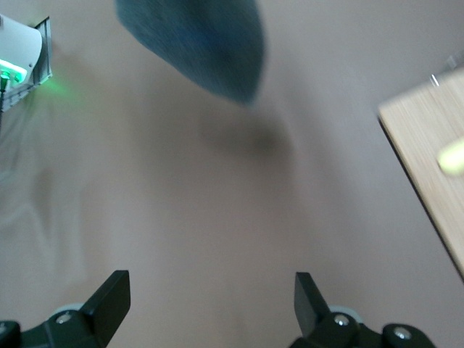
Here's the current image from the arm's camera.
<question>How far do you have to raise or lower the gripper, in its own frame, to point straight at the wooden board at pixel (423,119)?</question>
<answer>Up: 10.3 centimeters.</answer>
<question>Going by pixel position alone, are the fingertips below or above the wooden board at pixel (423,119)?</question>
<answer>Below.</answer>
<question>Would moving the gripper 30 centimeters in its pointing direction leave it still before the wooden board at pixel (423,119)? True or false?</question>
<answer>False.</answer>
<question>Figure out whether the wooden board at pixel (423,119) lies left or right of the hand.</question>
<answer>Right.</answer>
